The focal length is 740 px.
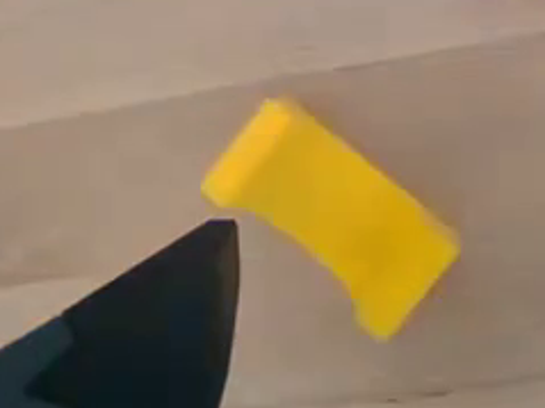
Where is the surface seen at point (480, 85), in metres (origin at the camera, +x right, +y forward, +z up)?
(0.056, 0.194, 0.032)

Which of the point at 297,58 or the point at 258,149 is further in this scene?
the point at 297,58

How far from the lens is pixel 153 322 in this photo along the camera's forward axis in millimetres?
73

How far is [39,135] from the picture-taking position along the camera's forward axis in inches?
8.83

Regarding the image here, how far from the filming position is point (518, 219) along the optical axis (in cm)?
19.6

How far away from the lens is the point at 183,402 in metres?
0.082

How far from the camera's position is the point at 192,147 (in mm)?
214

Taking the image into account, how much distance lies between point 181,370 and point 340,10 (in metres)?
0.142

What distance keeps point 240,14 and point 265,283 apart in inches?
3.01

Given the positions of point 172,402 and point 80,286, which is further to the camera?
point 80,286

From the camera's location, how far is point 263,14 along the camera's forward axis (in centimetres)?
20.5

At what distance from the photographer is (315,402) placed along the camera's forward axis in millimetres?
216

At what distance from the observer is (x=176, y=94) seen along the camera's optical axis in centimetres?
21.3

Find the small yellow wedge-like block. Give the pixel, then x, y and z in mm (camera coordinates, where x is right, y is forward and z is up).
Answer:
(334, 217), at (15, 174, -3)

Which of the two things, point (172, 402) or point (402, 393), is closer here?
point (172, 402)

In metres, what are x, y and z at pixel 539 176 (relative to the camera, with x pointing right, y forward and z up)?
(0.072, 0.194, 0.007)

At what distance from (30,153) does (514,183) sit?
140 millimetres

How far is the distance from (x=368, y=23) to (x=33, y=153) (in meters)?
0.106
